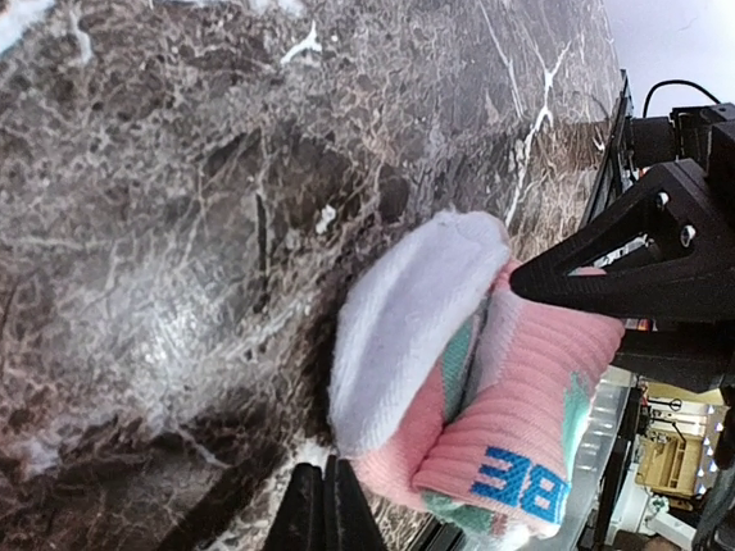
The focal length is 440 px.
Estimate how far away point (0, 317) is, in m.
0.062
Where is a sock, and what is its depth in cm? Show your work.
Pixel: (405, 308)
Endpoints: (350, 291), (442, 352)
Span in the image = √((442 − 350)² + (352 − 291)²) = 110 px
Actual span ≈ 2.8 cm
Distance = focal length × actual span / span in the image = 440 × 2.8 / 110 = 11.2 cm
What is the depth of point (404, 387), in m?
0.099
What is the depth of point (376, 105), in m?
0.125
